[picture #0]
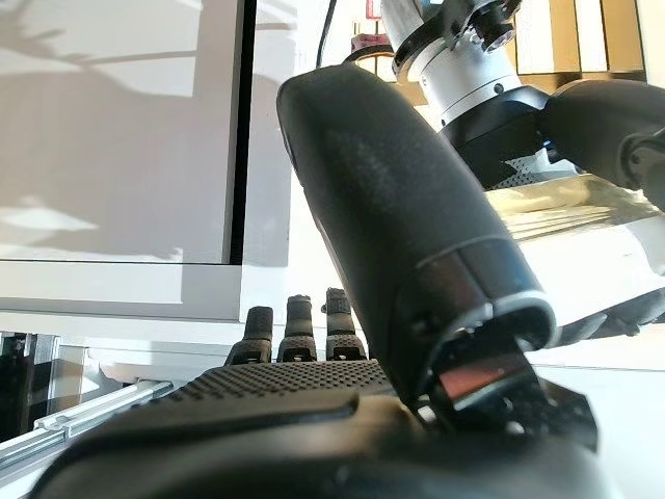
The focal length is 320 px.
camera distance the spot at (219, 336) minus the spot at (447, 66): 0.082 metres
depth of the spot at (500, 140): 0.174 metres
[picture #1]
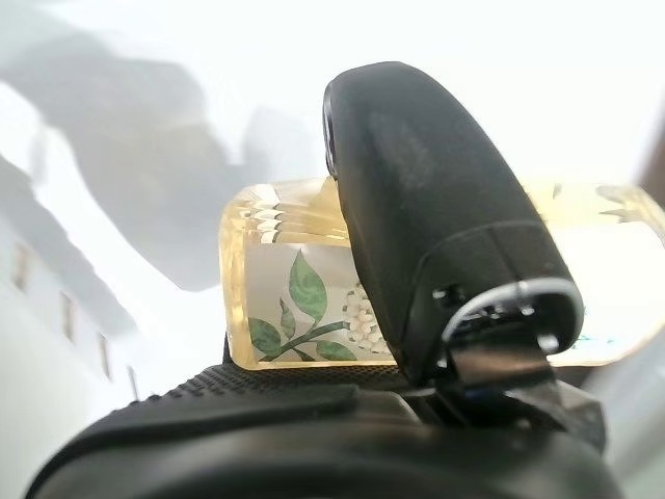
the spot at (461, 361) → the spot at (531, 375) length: 0.010 metres
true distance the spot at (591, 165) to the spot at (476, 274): 0.240 metres
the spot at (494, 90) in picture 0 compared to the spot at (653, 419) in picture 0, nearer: the spot at (494, 90) in picture 0
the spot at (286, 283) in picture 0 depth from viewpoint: 0.253 metres
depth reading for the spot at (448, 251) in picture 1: 0.045 metres
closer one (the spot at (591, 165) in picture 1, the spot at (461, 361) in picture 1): the spot at (461, 361) in picture 1
